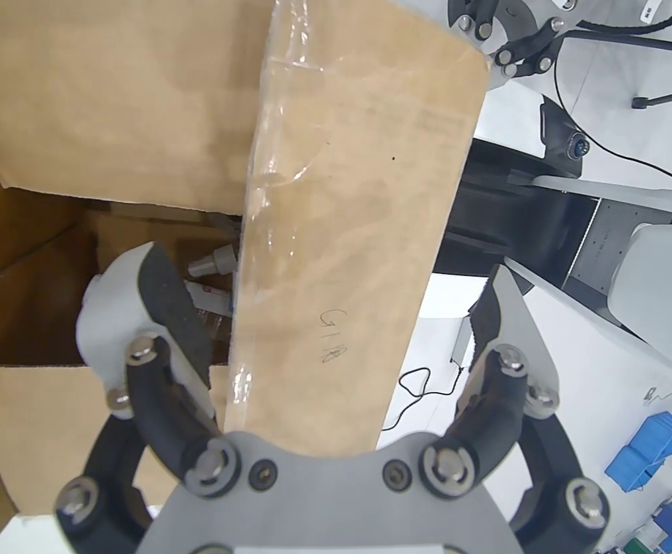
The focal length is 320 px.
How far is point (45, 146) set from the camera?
0.13 m

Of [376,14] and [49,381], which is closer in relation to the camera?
[376,14]

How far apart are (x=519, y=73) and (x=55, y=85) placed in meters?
0.26

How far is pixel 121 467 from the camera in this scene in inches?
2.99

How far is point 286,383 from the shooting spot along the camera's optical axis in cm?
16.7

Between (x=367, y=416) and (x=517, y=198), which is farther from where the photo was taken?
(x=517, y=198)

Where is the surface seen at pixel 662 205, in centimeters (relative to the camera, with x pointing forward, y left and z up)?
(41.3, -46.2, 10.0)

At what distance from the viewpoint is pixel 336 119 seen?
0.12 metres

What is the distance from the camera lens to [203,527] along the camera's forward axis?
0.179 ft

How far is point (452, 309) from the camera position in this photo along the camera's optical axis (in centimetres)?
81.4

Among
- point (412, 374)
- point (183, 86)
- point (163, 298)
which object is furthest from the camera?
point (412, 374)

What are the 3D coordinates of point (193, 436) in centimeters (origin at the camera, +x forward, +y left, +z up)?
(7.0, 3.1, -3.5)

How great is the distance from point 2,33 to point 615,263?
2.816 ft

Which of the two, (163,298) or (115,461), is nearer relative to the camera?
(115,461)

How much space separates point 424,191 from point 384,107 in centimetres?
4.3

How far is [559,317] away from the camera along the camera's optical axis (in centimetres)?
157.8

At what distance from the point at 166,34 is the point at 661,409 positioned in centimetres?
376.2

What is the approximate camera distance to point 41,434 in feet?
0.52

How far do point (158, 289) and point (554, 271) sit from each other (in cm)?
81.2

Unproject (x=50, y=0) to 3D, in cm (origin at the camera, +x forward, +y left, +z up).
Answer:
(10.1, 10.9, 10.5)

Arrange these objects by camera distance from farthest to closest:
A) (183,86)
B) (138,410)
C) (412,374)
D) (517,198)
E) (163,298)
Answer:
(412,374) → (517,198) → (183,86) → (163,298) → (138,410)

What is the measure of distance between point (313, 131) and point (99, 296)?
0.305 feet

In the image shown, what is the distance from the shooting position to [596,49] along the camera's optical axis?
3.363 ft
